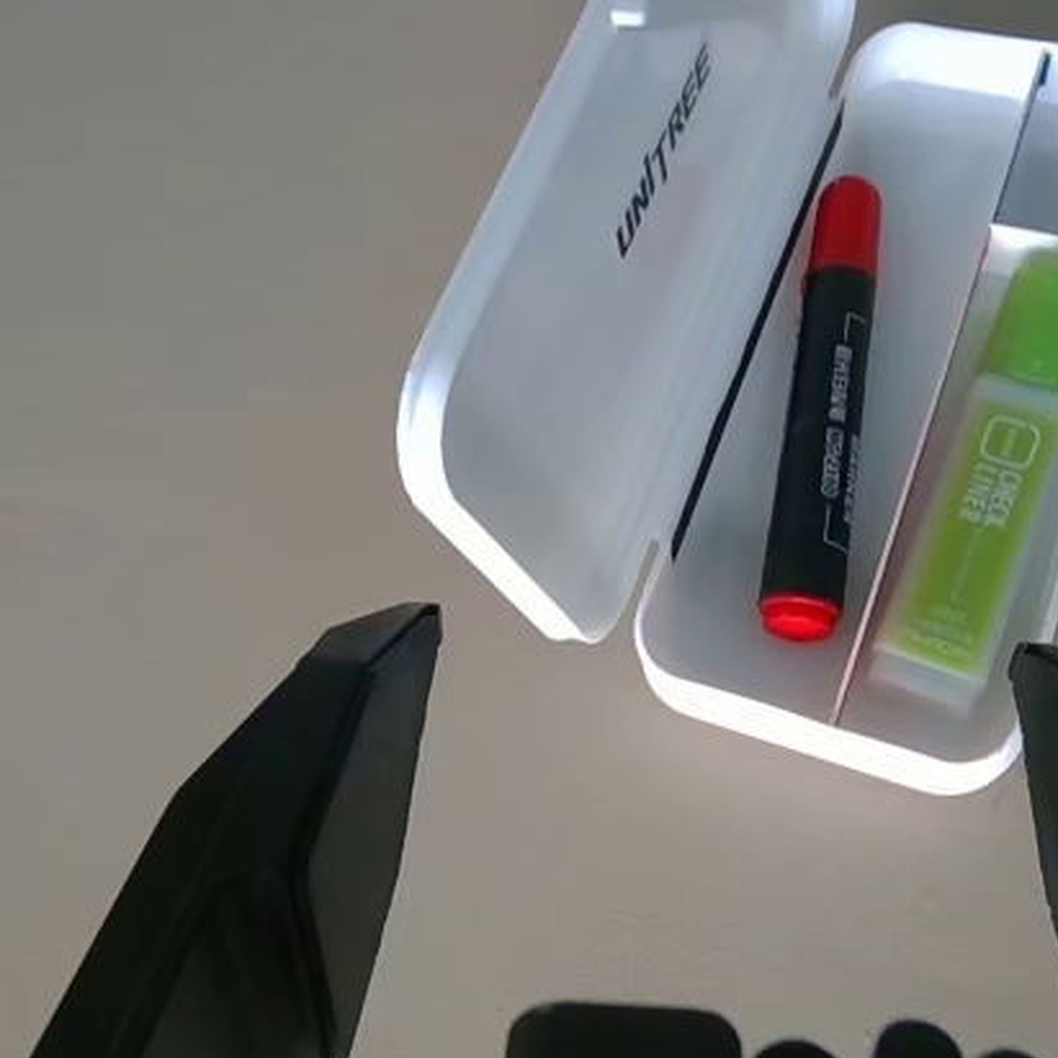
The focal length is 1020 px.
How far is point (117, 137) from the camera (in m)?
0.333
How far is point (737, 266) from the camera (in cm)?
24.2
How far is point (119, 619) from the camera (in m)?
0.261
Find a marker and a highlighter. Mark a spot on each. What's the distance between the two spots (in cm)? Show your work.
Marker: pixel (804, 565), depth ≈ 21.9 cm
Highlighter: pixel (1028, 413), depth ≈ 22.6 cm
Difference across the image ≈ 6.2 cm
Depth difference = 22.6 - 21.9 = 0.7 cm
Distance = sqrt(difference across the image^2 + depth difference^2) = sqrt(6.2^2 + 0.7^2) = 6.2 cm
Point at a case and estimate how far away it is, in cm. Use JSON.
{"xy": [593, 397], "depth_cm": 19.5}
